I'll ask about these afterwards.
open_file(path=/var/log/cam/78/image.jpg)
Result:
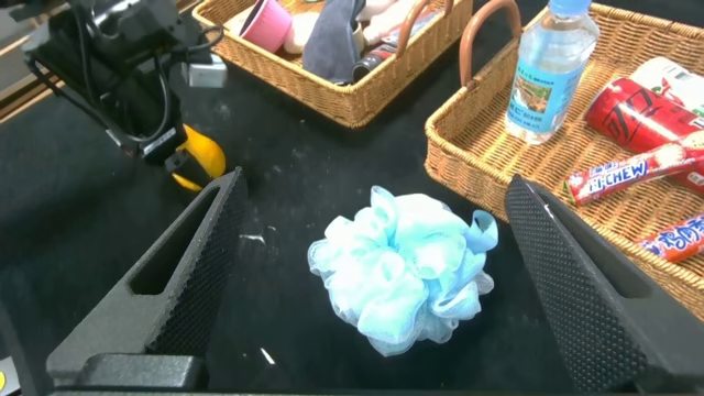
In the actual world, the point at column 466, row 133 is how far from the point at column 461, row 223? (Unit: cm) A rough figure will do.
Around 19cm.
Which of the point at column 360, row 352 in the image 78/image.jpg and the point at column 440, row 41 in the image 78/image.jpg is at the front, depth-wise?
The point at column 360, row 352 in the image 78/image.jpg.
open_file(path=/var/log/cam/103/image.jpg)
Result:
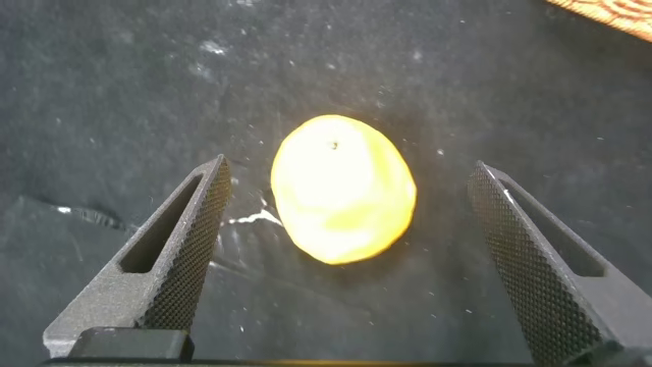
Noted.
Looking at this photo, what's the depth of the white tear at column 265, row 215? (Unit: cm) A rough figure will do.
Around 19cm.
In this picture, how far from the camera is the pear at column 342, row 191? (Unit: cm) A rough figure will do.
Around 12cm.
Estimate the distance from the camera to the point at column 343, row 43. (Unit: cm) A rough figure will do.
Around 20cm.
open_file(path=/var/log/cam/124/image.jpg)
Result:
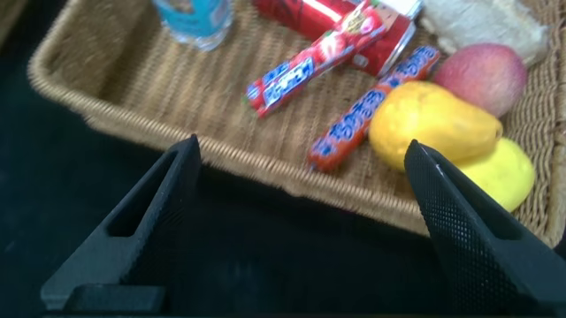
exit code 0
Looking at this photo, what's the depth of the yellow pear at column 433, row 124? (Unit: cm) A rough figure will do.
Around 20cm.
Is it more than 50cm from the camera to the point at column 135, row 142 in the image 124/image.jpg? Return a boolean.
False
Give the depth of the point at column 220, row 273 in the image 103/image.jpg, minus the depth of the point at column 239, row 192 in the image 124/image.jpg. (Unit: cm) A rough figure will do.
-7cm.
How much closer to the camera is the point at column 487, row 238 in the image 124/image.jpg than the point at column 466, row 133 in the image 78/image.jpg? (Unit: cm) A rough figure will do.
37cm.
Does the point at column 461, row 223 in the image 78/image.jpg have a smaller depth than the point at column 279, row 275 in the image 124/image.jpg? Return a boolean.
False
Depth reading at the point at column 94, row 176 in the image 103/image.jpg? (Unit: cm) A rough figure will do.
Around 19cm.
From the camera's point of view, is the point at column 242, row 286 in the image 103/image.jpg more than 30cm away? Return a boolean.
False
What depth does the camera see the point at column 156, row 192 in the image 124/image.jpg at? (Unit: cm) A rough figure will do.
Around 9cm.
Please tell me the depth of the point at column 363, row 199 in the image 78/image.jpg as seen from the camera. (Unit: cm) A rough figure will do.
Around 43cm.
